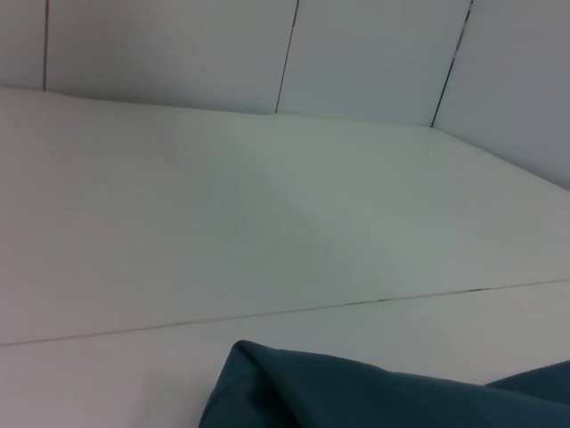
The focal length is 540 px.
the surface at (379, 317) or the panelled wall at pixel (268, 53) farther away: the panelled wall at pixel (268, 53)
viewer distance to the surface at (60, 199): 50.6 centimetres
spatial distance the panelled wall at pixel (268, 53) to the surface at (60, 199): 54.9 centimetres
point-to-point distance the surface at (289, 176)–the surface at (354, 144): 25.6 centimetres
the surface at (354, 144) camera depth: 91.4 centimetres
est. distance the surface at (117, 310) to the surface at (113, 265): 6.1 centimetres
